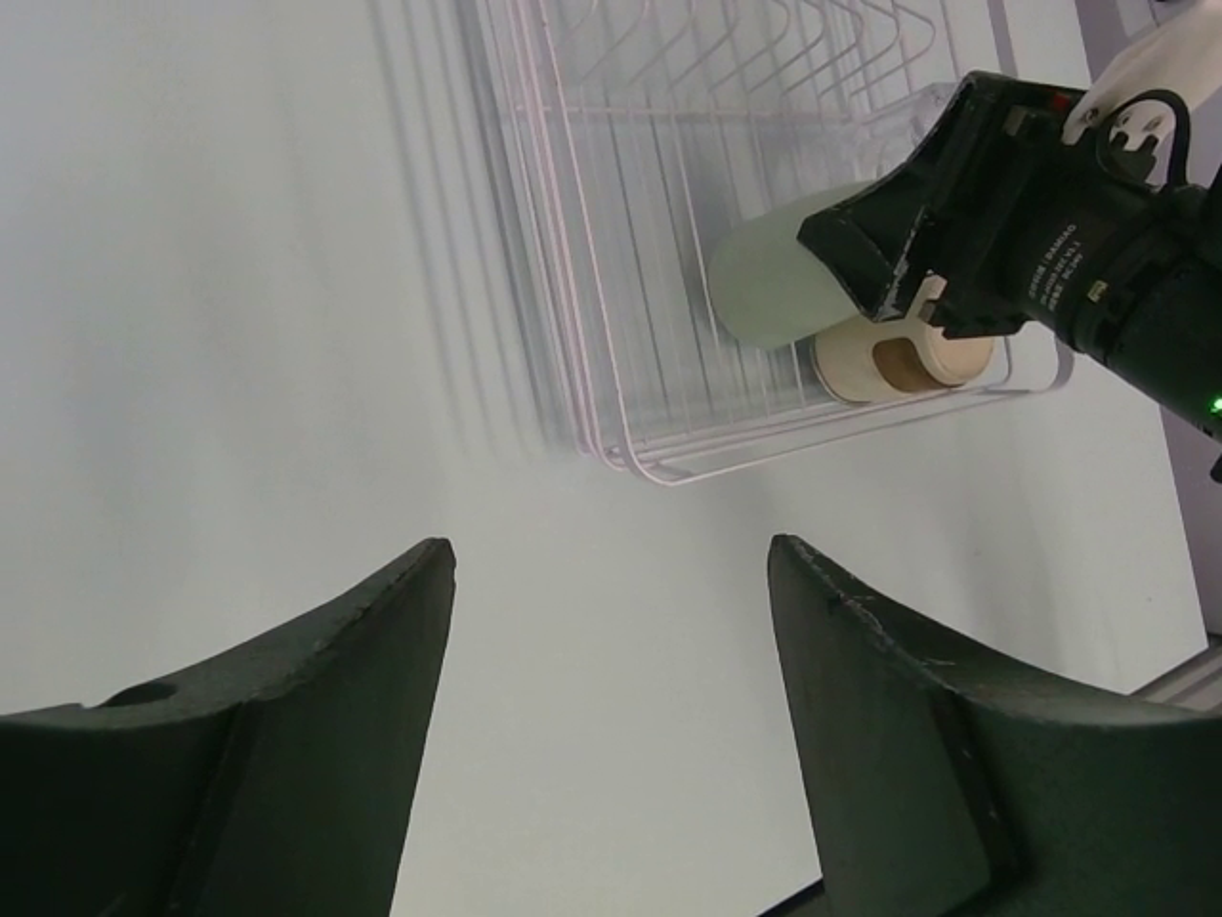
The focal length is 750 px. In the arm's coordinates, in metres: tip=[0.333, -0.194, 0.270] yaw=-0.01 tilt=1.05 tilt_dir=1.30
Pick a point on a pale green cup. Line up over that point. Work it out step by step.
Pale green cup: at (764, 283)
Going straight down, the gripper lands at: (404, 550)
Gap right in the image ~ 0.183 m
Gap up in the image ~ 0.147 m
Image right, in the arm's axes = (cos(yaw), sin(yaw)) = (cos(-0.01), sin(-0.01)) = (1.000, -0.010)
Image up, in the arm's axes = (-sin(yaw), cos(yaw)) = (0.010, 1.000)
Move = gap right * image right + gap up * image up = 0.183 * (1.000, -0.010) + 0.147 * (0.010, 1.000) = (0.184, 0.145) m
Target = tip + move = (0.333, -0.194) + (0.184, 0.145) = (0.517, -0.049) m
Length of the move = sqrt(0.184**2 + 0.145**2) = 0.234 m
Lined up before moving (within 0.02 m)? 0.234 >= 0.02, so no
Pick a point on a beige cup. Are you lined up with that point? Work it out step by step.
Beige cup: at (883, 363)
Going straight down, the gripper lands at: (404, 550)
Gap right in the image ~ 0.261 m
Gap up in the image ~ 0.108 m
Image right, in the arm's axes = (cos(yaw), sin(yaw)) = (cos(-0.01), sin(-0.01)) = (1.000, -0.010)
Image up, in the arm's axes = (-sin(yaw), cos(yaw)) = (0.010, 1.000)
Move = gap right * image right + gap up * image up = 0.261 * (1.000, -0.010) + 0.108 * (0.010, 1.000) = (0.262, 0.105) m
Target = tip + move = (0.333, -0.194) + (0.262, 0.105) = (0.595, -0.089) m
Length of the move = sqrt(0.262**2 + 0.105**2) = 0.282 m
Lined up (within 0.02 m)? 0.282 >= 0.02, so no
